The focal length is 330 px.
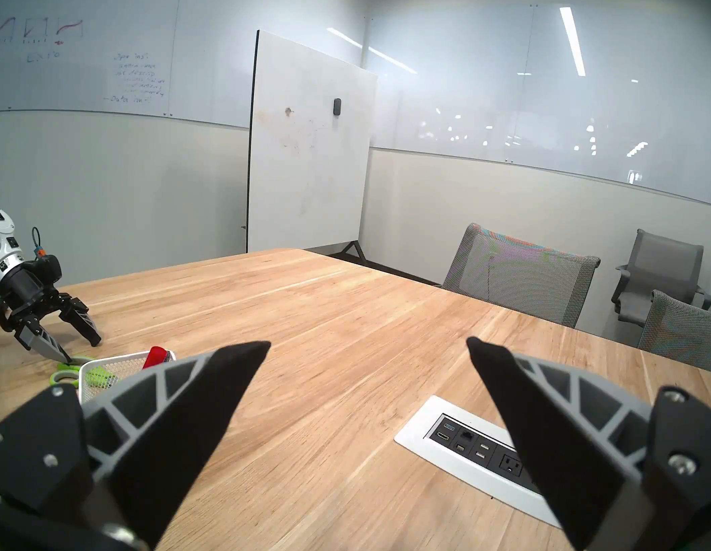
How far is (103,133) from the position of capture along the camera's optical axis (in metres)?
1.565

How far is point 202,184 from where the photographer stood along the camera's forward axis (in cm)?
211.4

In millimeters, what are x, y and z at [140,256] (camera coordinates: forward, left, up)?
(1945, 1342, 108)

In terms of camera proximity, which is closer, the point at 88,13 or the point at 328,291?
the point at 328,291

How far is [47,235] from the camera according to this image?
1501mm

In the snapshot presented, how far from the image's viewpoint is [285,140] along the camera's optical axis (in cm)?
219.1

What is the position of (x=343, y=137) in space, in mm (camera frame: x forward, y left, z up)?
(2575, 101, 1116)

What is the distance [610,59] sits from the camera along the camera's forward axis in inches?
68.28

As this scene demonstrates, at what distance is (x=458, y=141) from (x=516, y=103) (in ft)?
1.670

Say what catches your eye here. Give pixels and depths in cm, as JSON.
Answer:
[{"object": "power outlet panel", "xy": [476, 446], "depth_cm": 41.0}]

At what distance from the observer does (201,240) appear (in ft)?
7.318

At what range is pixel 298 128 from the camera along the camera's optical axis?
2.231 metres

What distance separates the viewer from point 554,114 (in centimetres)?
204.4

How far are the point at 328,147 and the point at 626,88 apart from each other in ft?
7.021

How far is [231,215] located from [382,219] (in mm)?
1384

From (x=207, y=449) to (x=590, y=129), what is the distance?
8.719 feet

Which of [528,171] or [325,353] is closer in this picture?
[325,353]

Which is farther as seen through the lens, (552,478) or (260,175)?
(260,175)
